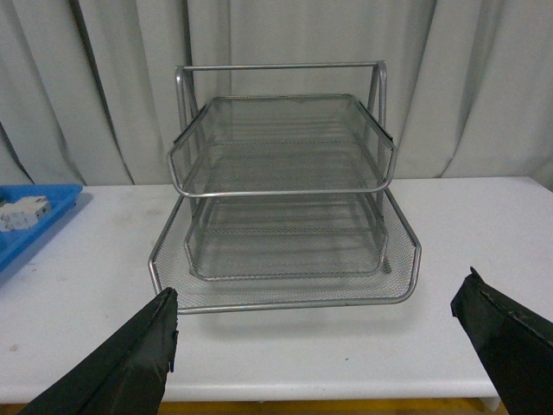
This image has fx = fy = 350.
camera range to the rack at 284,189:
38.8 centimeters
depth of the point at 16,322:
44.2 centimeters
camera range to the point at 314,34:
58.4 centimeters
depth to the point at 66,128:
67.5 centimeters
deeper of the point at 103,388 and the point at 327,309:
the point at 327,309
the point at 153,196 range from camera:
71.8 centimeters
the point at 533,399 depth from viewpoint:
7.5 centimeters
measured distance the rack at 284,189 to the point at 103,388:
33.1 centimeters
